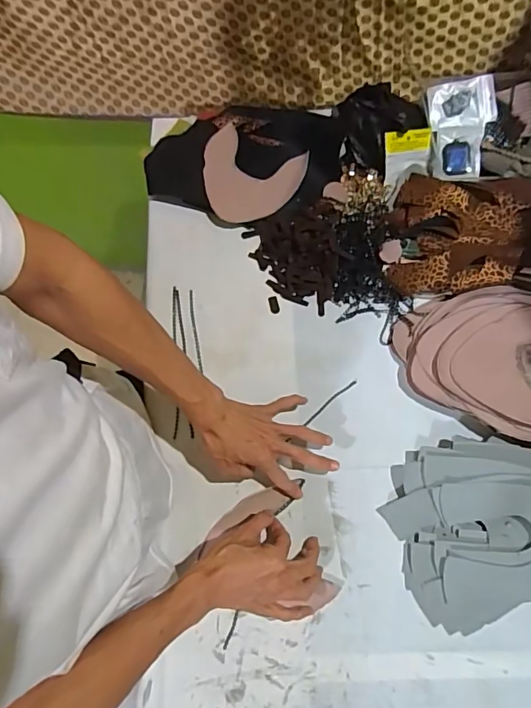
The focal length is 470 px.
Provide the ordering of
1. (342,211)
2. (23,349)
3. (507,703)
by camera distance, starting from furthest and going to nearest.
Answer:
(342,211), (507,703), (23,349)

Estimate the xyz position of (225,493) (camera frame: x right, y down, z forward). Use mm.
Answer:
(-54, 188, 631)

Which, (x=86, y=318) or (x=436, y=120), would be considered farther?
(x=436, y=120)

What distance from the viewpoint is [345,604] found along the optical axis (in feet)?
1.92

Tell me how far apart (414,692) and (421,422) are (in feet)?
1.08

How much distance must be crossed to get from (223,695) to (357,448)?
0.34 metres

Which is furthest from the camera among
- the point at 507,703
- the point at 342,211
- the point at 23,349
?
the point at 342,211

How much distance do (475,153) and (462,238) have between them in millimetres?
176

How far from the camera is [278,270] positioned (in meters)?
0.73

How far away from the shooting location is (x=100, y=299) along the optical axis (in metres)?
0.40

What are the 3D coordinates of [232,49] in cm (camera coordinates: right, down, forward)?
(-5.7, -53.5, 82.3)

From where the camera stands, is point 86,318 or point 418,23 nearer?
point 86,318

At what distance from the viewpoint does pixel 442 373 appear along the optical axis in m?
0.64

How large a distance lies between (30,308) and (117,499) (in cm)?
18.1

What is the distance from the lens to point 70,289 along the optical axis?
38.1 centimetres

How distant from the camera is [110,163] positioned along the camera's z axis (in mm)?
1113

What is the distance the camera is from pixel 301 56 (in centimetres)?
82.5

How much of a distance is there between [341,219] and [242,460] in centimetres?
40.8

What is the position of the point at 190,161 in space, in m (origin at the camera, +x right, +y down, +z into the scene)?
(-0.123, -0.316, 0.769)

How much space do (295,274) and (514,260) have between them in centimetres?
30.3

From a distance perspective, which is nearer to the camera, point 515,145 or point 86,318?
point 86,318

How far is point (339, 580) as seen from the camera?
1.951 ft

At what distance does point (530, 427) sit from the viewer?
23.69 inches
